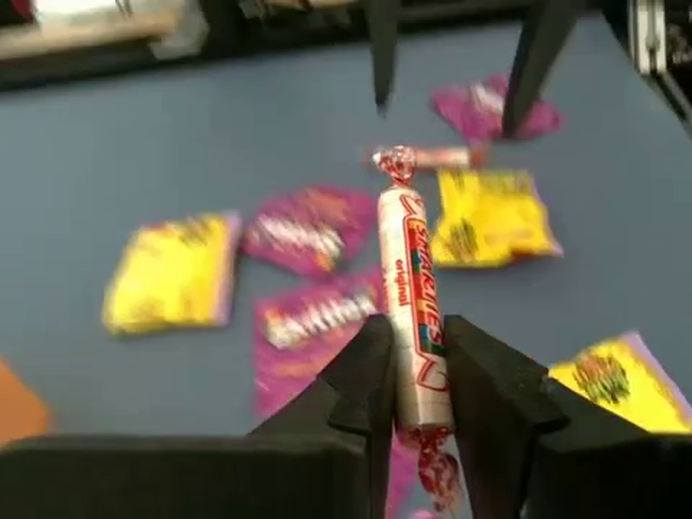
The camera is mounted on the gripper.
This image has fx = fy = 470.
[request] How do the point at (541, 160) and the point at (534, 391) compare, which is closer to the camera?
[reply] The point at (534, 391)
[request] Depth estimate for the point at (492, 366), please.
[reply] Approx. 7.6 cm
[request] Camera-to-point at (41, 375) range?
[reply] Approx. 27.7 cm
